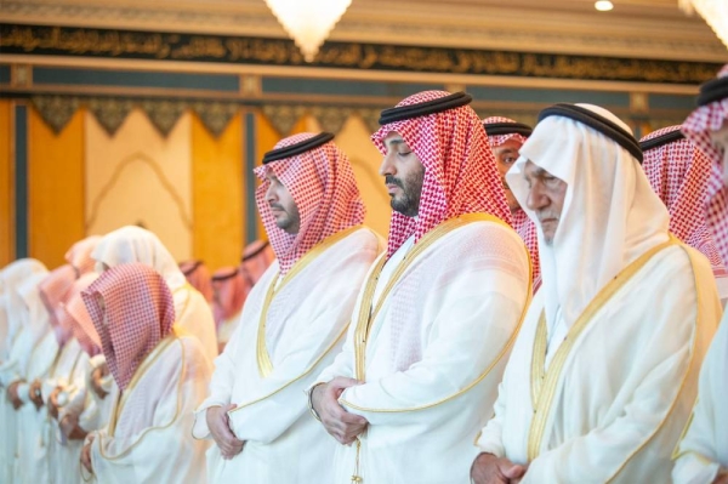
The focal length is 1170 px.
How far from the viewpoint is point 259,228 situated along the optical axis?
1029 centimetres

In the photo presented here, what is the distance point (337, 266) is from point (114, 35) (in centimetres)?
649

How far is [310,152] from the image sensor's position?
13.7ft

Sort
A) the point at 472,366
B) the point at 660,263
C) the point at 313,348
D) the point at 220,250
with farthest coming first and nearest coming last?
1. the point at 220,250
2. the point at 313,348
3. the point at 472,366
4. the point at 660,263

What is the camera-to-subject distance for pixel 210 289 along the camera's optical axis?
27.6ft

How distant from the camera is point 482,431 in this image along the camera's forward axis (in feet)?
9.22

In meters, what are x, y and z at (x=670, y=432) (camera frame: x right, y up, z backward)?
(0.63, -0.39, -2.40)

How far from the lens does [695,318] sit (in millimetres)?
2432

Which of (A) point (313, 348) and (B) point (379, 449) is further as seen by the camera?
(A) point (313, 348)

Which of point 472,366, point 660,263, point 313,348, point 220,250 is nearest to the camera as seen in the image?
point 660,263

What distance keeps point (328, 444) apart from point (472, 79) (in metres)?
7.29

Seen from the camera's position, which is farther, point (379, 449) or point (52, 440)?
point (52, 440)

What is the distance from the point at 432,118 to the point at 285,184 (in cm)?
93

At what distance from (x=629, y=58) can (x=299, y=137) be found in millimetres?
7589

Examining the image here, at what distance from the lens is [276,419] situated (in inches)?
149

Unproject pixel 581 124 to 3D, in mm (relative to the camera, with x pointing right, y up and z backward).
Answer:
(490, 265, -2631)

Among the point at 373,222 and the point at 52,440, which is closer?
the point at 52,440

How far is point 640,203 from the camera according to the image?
2.62 m

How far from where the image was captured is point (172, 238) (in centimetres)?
1016

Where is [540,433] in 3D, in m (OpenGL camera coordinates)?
(0.39, -0.42, -2.57)

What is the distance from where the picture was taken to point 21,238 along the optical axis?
981 cm

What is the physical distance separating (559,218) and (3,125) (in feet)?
26.5

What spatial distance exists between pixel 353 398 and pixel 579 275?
86 centimetres
